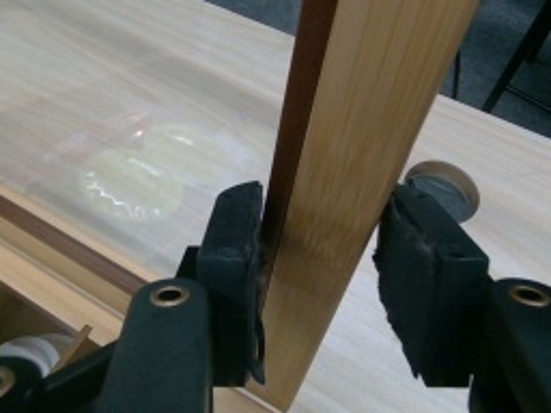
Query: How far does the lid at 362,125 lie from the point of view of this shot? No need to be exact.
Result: about 0.06 metres
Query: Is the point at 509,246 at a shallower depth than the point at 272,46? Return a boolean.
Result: true
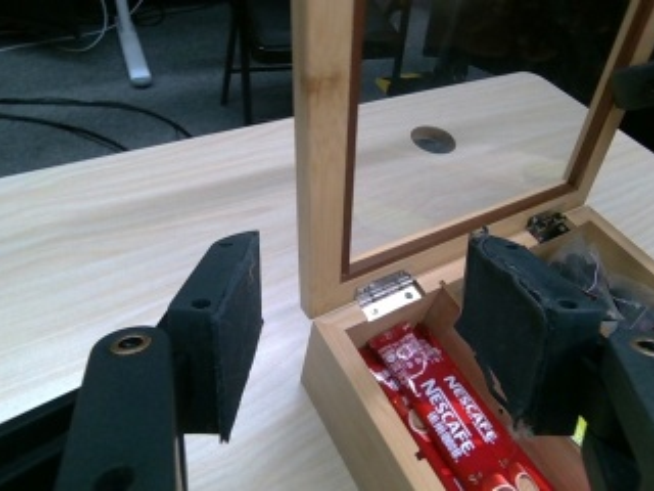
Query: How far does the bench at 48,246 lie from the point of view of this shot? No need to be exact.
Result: about 0.33 metres
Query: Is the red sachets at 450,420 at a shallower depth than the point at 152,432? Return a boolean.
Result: false
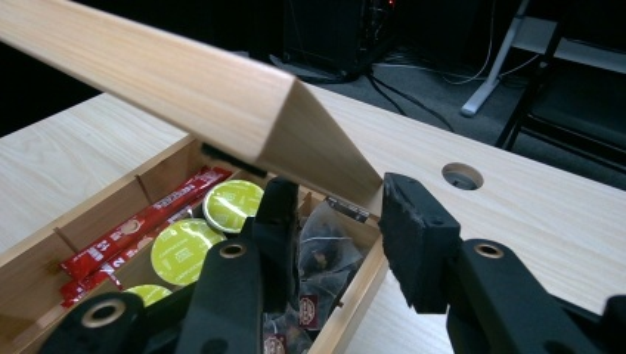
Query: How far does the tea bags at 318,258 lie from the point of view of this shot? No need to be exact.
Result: about 0.24 metres
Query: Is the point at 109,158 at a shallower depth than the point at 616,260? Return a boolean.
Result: false
